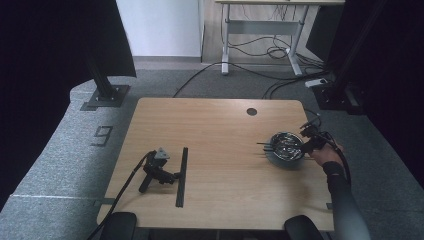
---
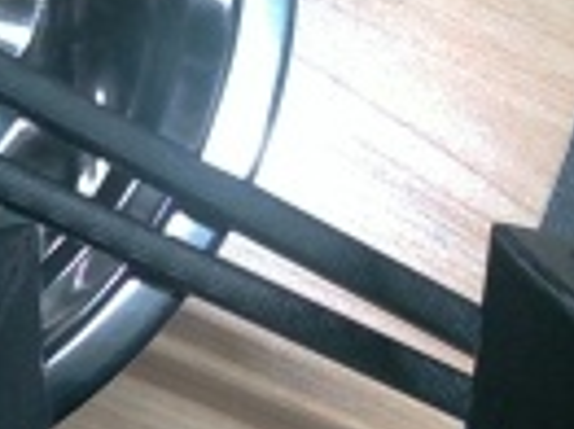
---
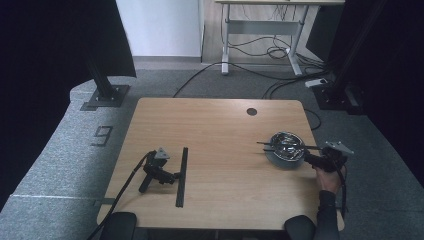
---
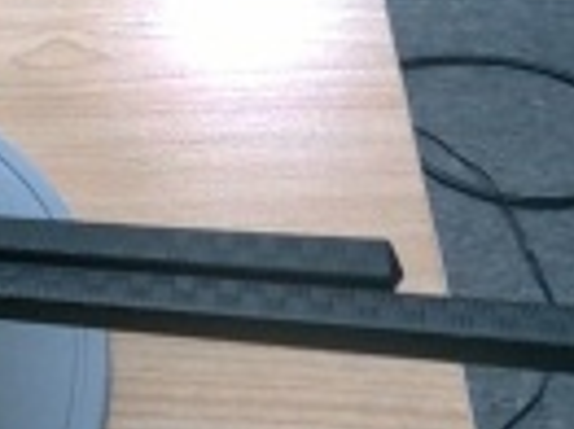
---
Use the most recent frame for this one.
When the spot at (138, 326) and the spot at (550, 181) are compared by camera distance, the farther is the spot at (550, 181).
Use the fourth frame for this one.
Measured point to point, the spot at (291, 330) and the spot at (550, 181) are one hundred seven centimetres apart.
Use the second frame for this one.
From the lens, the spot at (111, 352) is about ten centimetres away.
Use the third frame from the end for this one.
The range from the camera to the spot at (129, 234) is ten centimetres.
